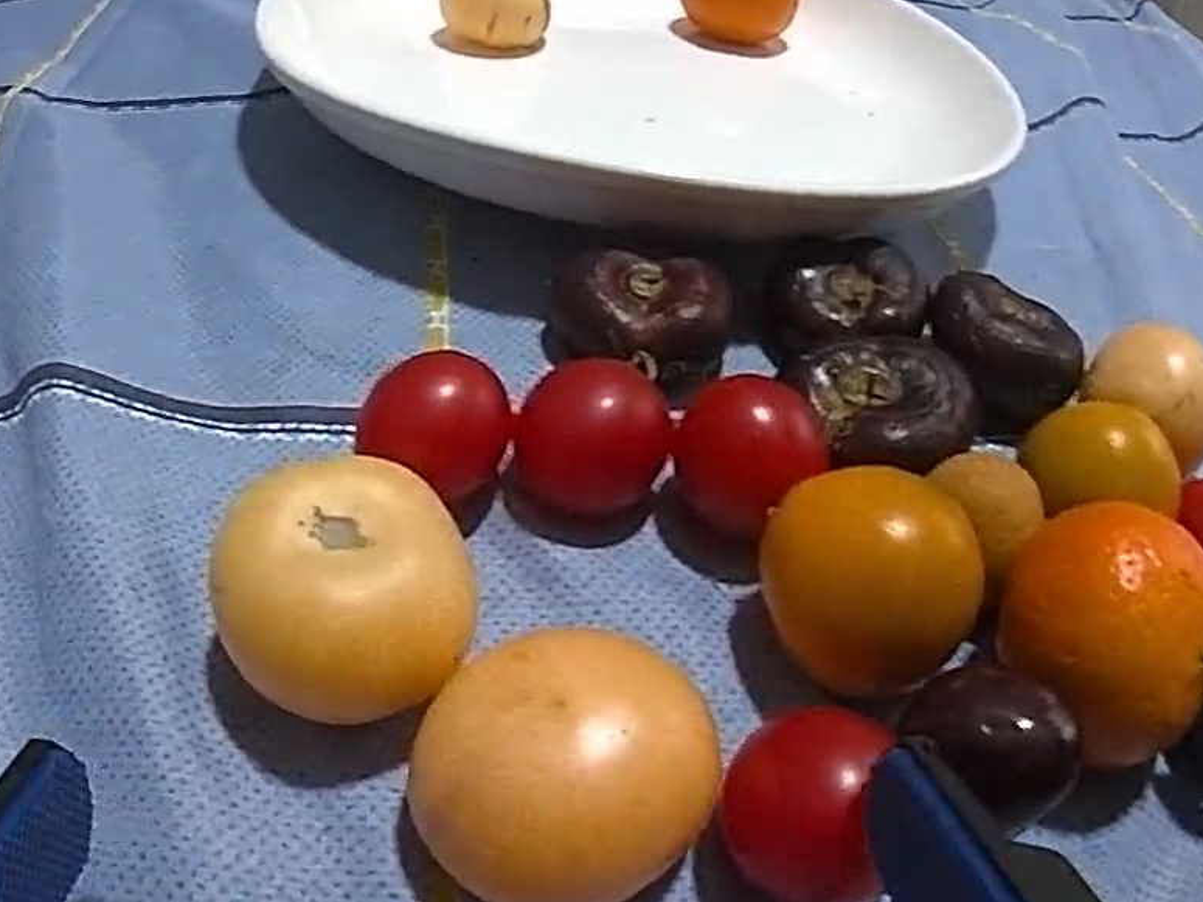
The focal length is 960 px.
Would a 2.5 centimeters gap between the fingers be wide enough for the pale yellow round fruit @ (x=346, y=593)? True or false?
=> False
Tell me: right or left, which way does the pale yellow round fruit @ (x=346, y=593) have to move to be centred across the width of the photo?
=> right
